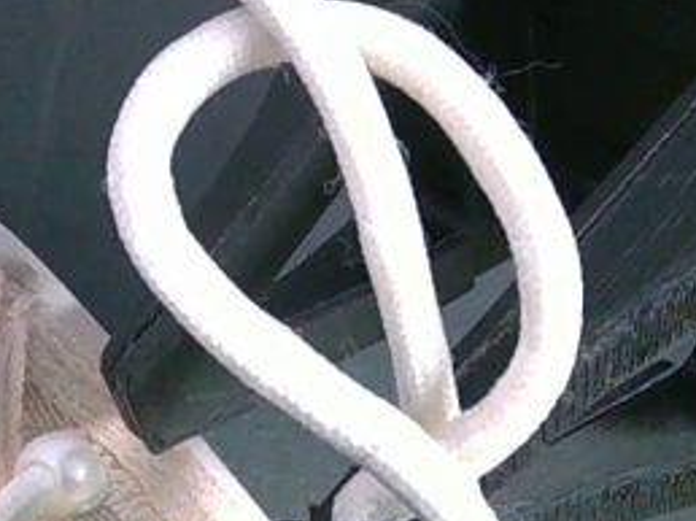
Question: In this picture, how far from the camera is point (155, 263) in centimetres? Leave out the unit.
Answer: 7.8

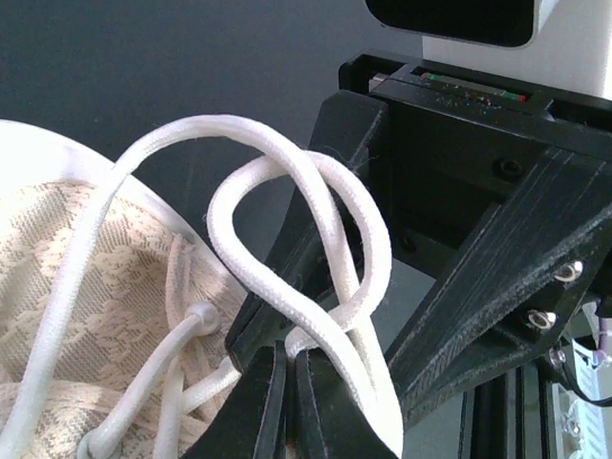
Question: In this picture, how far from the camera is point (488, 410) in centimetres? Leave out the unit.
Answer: 29.0

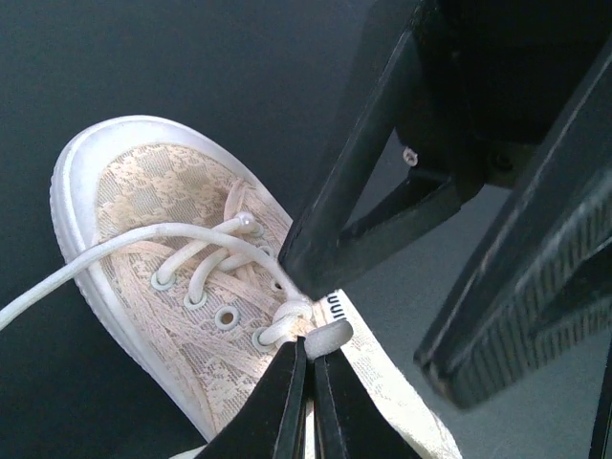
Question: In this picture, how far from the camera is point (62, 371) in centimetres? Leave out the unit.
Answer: 16.2

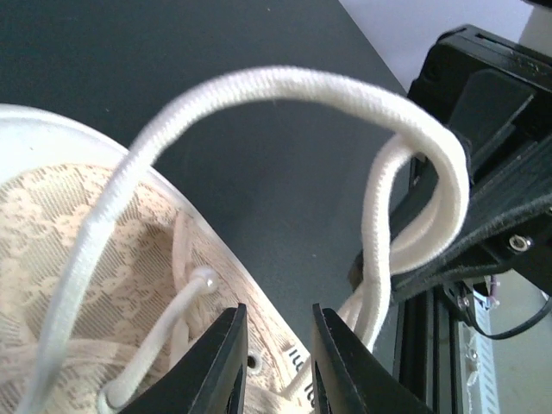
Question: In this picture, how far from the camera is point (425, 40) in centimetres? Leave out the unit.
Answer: 55.4

